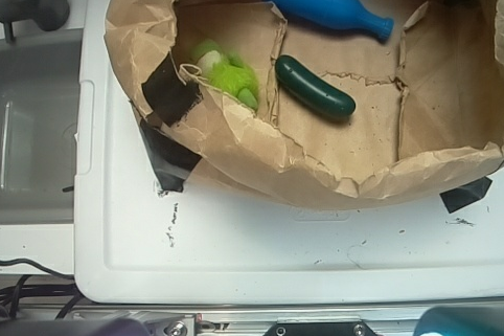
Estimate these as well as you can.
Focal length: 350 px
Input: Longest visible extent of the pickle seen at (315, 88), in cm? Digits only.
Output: 7.4
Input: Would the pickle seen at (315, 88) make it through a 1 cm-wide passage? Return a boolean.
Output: false
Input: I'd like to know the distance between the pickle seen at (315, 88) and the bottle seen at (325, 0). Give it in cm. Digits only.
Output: 7.3
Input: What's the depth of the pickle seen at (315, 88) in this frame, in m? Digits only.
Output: 0.275
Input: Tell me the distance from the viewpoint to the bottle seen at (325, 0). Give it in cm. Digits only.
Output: 27.2
